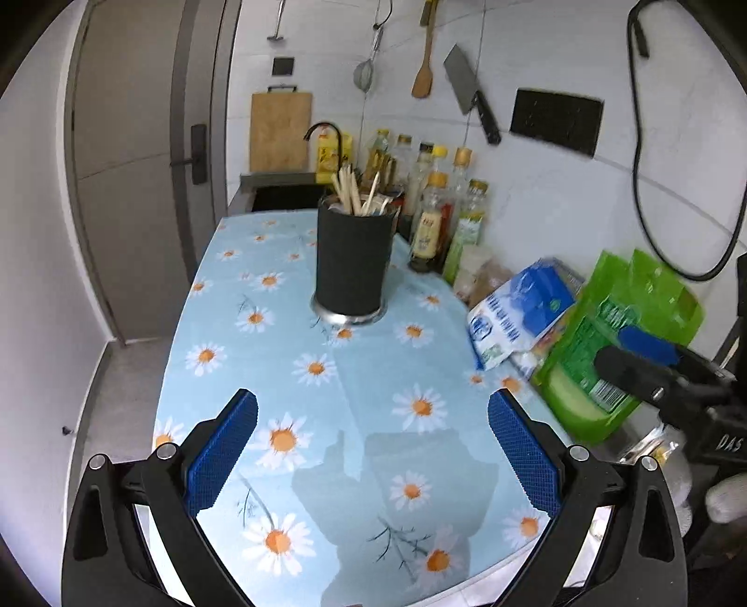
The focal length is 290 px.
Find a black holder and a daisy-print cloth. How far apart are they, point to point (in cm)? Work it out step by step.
Black holder: pixel (354, 247), depth: about 35.2 cm
Daisy-print cloth: pixel (372, 485), depth: about 23.2 cm
Difference in the image plane: about 24.1 cm
Depth difference = 35.2 - 23.2 = 12.0 cm
Total distance = sqrt(difference in the image plane^2 + depth difference^2) = sqrt(24.1^2 + 12.0^2) = 26.9 cm
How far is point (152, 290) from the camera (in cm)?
122.5
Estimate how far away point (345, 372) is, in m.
0.342
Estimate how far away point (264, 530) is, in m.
0.180
